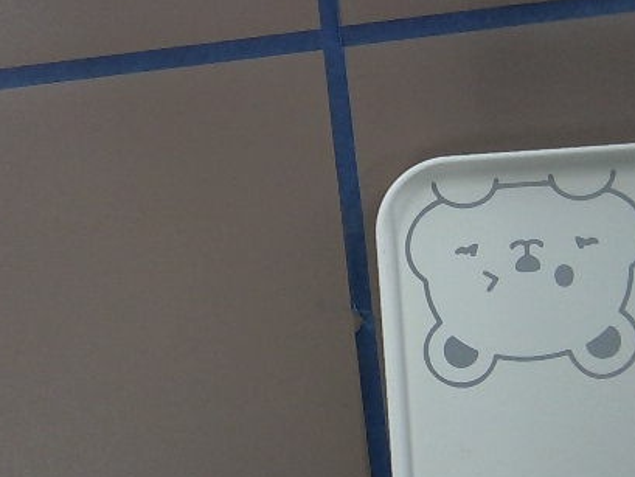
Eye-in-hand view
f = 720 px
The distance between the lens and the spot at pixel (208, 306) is 35.1 centimetres.
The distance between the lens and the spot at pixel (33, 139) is 34.2 centimetres.
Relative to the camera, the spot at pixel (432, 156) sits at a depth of 35.0 centimetres.
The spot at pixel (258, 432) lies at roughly 35.5 centimetres from the camera.
